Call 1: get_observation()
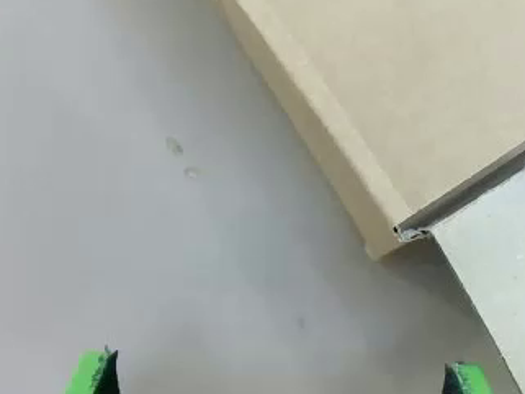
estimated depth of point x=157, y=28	27.3 cm
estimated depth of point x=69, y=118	26.8 cm
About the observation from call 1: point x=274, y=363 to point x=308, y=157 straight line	8.9 cm
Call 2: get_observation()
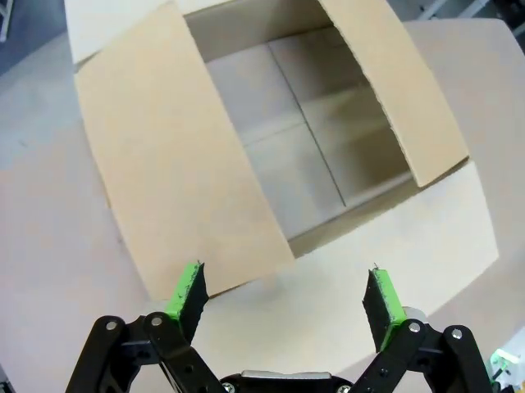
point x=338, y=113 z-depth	36.2 cm
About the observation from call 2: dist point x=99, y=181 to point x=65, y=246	9.6 cm
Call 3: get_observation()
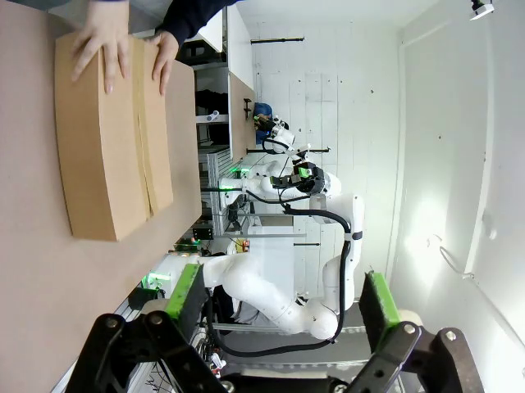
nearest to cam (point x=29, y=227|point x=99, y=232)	Point x=29, y=227
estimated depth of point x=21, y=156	33.8 cm
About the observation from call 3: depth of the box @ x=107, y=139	44.8 cm
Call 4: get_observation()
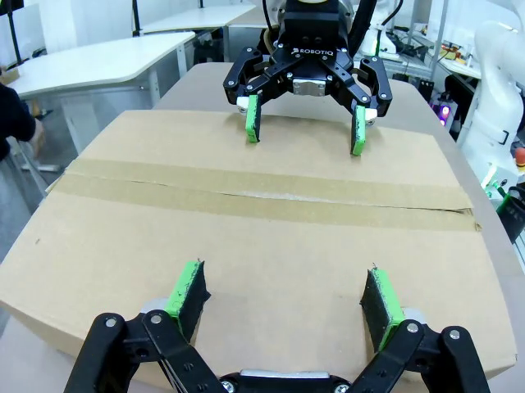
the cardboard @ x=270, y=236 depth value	18.5 cm
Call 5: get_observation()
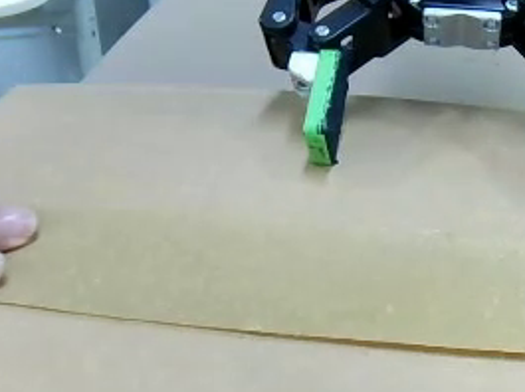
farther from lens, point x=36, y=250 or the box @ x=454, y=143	The box @ x=454, y=143
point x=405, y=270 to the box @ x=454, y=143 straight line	7.7 cm
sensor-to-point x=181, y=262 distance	19.8 cm
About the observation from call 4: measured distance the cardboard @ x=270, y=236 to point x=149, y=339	10.9 cm
